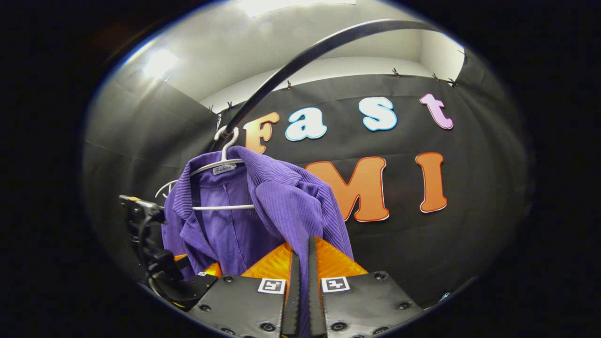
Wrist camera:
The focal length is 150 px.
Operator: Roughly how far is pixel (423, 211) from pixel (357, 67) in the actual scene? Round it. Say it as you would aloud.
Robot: Seventy-nine inches.
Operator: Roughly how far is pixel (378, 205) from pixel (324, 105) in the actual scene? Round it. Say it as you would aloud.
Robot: Twenty-seven inches.
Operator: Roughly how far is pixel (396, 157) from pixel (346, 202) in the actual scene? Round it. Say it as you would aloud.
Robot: Thirteen inches.
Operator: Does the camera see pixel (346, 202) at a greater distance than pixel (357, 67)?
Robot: No.
